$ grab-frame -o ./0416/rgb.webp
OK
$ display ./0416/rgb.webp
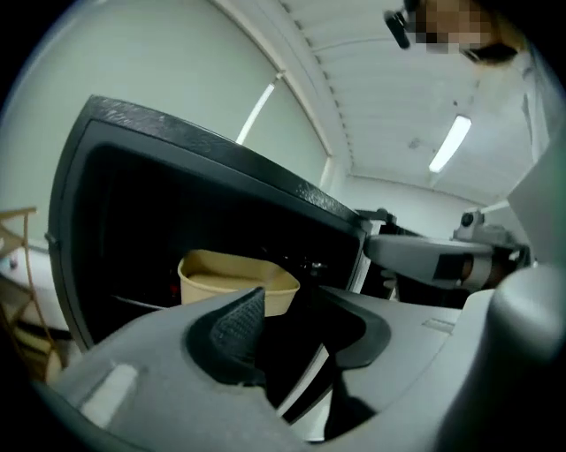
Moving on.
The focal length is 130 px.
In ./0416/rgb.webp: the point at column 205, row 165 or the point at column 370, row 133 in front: the point at column 205, row 165
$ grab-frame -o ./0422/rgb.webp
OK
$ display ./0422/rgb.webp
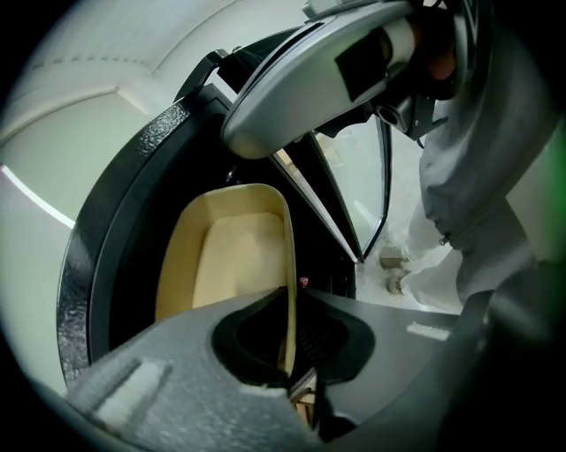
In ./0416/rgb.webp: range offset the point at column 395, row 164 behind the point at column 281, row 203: 205.6 centimeters
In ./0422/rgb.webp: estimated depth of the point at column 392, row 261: 70.5 centimeters
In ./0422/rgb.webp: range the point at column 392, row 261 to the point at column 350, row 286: 31.6 centimeters
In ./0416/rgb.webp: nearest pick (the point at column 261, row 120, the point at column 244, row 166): the point at column 244, row 166
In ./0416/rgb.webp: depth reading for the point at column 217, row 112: 75.2 centimeters
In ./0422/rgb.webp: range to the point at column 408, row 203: 80.5 centimeters
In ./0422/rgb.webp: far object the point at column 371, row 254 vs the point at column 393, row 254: the point at column 371, row 254
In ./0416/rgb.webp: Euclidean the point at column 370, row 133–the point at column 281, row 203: 267.1 centimeters
